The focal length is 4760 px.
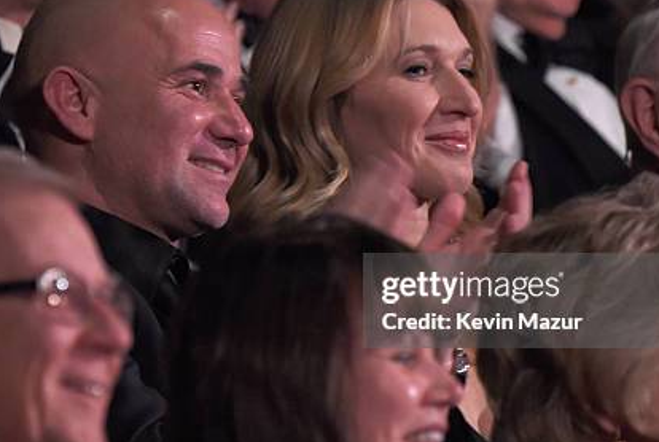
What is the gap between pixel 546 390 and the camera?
261 inches

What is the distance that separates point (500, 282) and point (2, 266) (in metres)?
1.79

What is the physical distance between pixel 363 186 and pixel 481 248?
0.80 m

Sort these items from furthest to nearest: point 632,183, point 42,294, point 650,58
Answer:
point 650,58 → point 632,183 → point 42,294

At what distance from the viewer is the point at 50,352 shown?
200 inches

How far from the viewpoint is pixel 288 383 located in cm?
547

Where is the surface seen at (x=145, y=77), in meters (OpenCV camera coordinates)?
(-0.29, -0.23, 7.49)

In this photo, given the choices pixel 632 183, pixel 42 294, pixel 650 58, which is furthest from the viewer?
pixel 650 58

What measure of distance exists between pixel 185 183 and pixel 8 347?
2.37 meters

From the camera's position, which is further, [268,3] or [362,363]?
[268,3]

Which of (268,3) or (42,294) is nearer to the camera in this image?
(42,294)

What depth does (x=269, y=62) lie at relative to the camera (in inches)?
313

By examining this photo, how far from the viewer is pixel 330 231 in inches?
224

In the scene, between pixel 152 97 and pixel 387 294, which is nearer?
pixel 387 294

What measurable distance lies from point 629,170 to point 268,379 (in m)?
3.85

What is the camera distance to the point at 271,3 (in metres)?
9.90

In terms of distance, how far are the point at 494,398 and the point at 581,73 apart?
4229 mm

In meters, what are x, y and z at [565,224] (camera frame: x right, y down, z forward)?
(0.34, 0.01, 6.86)

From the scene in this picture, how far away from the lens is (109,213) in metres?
7.28

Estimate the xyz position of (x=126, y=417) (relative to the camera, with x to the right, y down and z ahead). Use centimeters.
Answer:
(-28, 27, 648)

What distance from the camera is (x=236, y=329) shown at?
5.57 meters

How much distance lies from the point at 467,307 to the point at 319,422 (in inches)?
33.7

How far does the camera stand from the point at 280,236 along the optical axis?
224 inches
